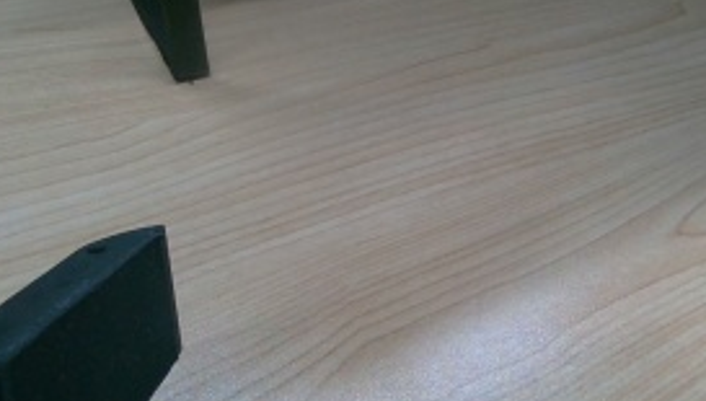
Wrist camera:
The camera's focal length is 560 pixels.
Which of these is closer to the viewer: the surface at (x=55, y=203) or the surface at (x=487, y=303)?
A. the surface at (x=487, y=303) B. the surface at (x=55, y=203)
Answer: A.
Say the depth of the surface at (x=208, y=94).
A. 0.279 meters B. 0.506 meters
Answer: A.
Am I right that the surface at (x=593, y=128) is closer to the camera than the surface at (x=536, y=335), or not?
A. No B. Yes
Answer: A.
